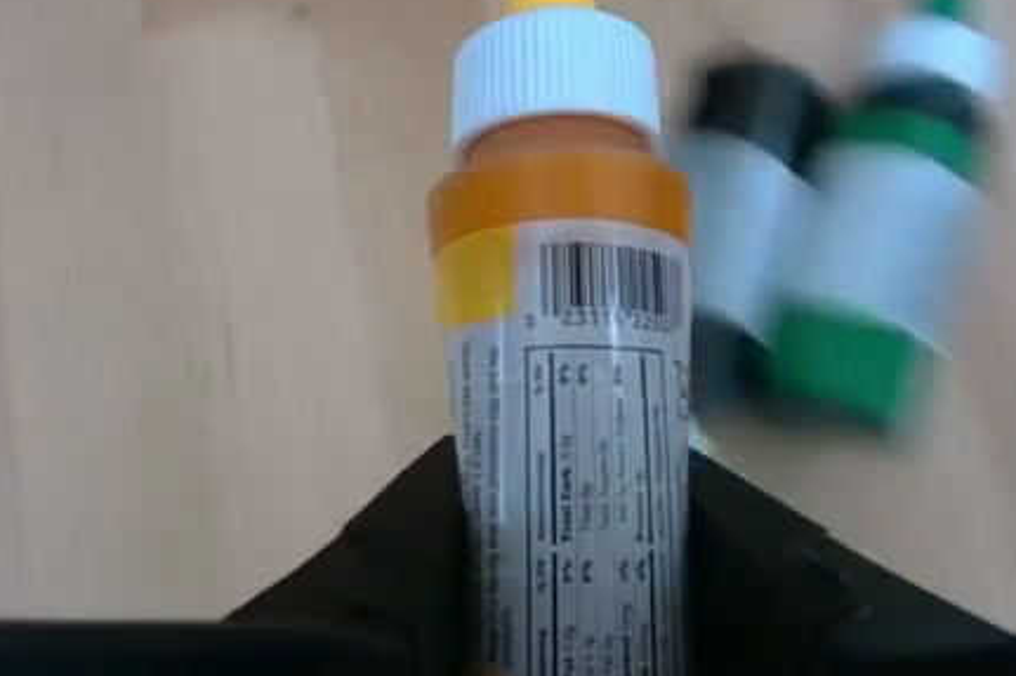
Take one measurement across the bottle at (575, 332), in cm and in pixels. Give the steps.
Real size ≈ 2.6 cm
Opposite edges: (446, 332), (687, 332)
Size in the image = 687 - 446 = 241 px
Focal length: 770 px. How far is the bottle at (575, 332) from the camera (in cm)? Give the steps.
Distance = focal length × real size / size in the image = 770 × 2.6 / 241 = 8.3 cm
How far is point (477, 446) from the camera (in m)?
0.08
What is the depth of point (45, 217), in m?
0.21
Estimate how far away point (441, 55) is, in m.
0.21
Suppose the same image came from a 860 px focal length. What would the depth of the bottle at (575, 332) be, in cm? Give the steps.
Distance = focal length × real size / size in the image = 860 × 2.6 / 241 = 9.3 cm
